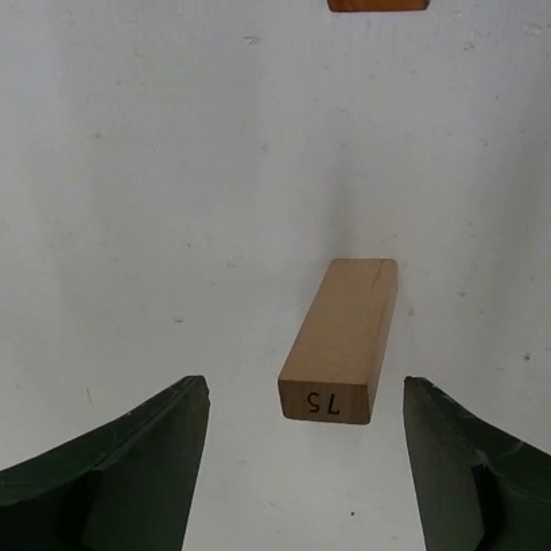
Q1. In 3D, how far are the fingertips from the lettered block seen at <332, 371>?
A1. 1.2 centimetres

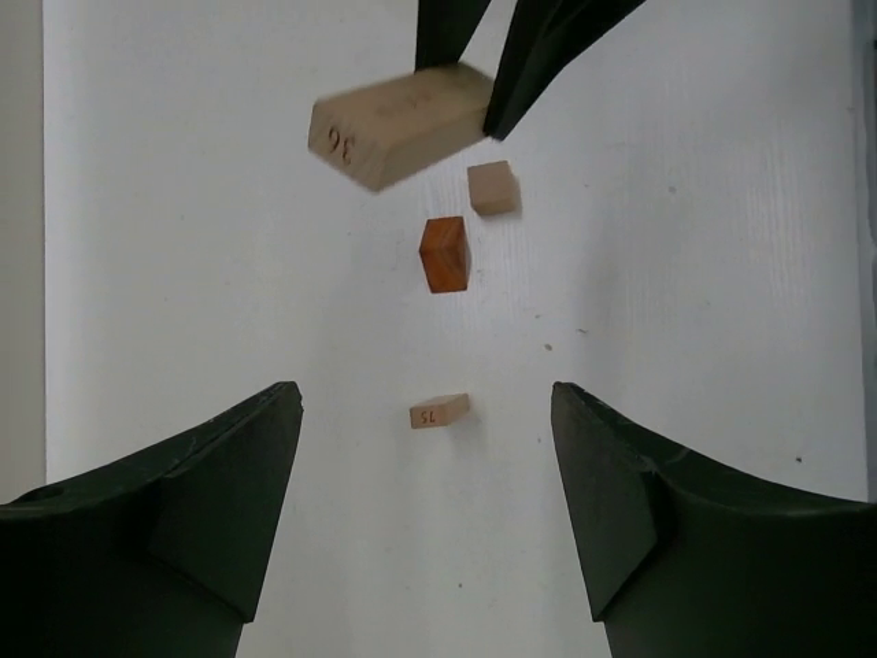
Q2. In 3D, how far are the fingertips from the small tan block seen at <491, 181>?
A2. 27.4 centimetres

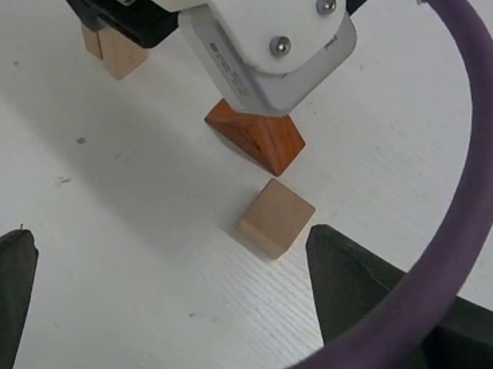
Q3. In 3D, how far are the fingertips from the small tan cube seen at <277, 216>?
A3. 14.6 centimetres

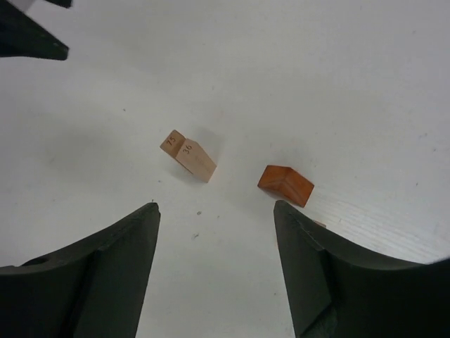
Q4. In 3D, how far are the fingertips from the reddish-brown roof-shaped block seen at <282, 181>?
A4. 16.0 centimetres

